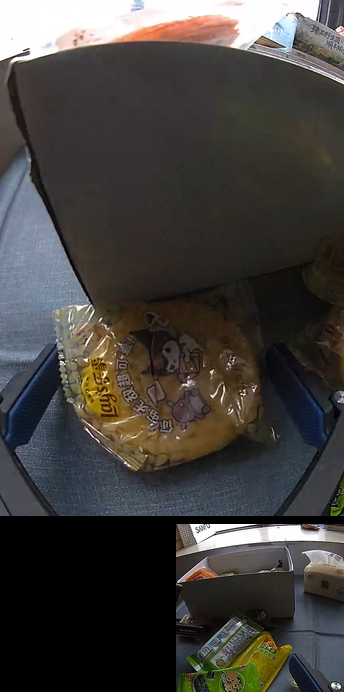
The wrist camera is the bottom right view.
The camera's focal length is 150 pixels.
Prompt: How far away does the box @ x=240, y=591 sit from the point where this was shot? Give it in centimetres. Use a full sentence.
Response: The range from the camera to the box @ x=240, y=591 is 33.7 centimetres.

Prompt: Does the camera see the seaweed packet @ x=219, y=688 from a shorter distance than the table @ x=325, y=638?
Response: yes

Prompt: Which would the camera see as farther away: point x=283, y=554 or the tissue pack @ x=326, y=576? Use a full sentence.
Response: Of point x=283, y=554 and the tissue pack @ x=326, y=576, the one sitting further away is point x=283, y=554.

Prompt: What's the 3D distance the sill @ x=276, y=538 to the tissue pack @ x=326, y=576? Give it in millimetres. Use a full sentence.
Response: As the crow flies, the sill @ x=276, y=538 to the tissue pack @ x=326, y=576 is 273 millimetres.

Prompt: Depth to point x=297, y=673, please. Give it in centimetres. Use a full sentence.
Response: Point x=297, y=673 is at a depth of 10.0 centimetres.

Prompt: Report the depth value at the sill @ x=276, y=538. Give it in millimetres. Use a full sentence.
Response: In this image, the depth of the sill @ x=276, y=538 is roughly 546 millimetres.

